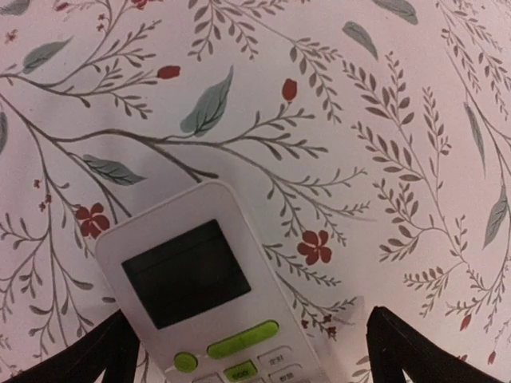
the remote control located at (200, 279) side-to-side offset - 17 millimetres left
